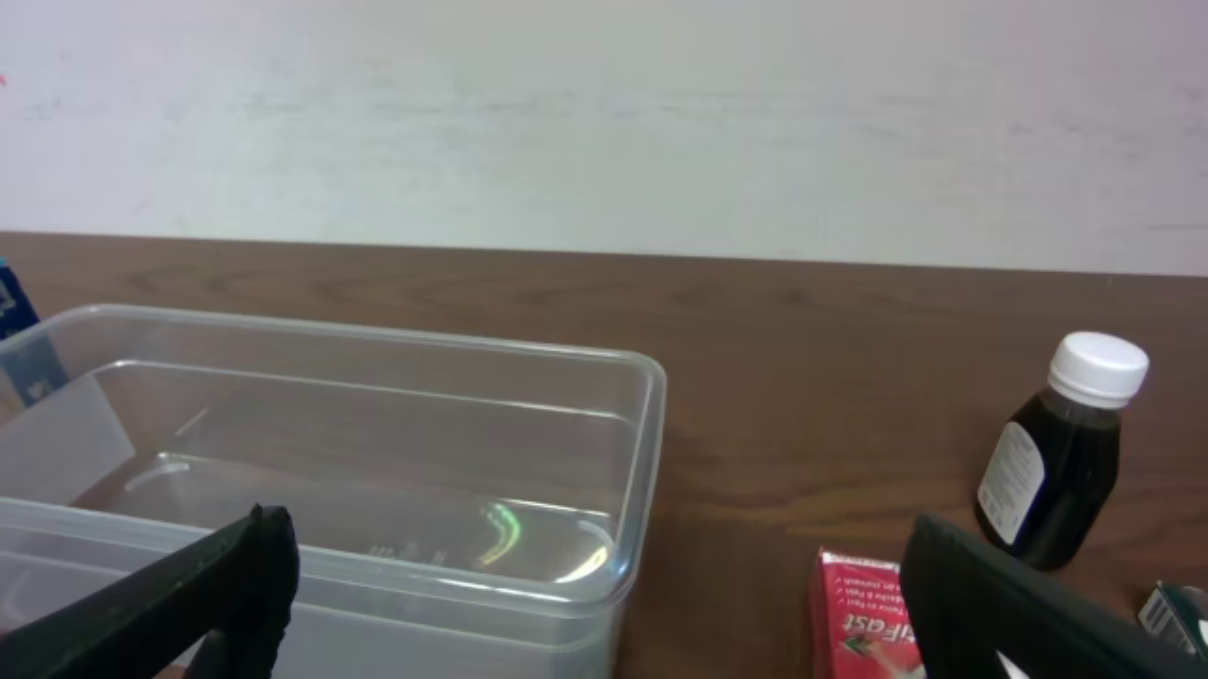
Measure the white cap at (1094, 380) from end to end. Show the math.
Physical span ≈ 3.1 cm
Endpoints: (1086, 404), (1109, 336)
Span in the image = √((1109 - 1086)² + (404 - 336)²) = 72 px
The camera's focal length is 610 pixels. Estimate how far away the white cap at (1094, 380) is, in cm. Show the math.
Distance = focal length × physical span / span in the image = 610 × 3.1 / 72 = 26.3 cm
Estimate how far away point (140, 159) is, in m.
0.619
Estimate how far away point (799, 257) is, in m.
0.583
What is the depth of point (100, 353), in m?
0.323
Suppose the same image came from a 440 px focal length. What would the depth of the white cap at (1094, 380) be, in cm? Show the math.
Distance = focal length × physical span / span in the image = 440 × 3.1 / 72 = 18.9 cm
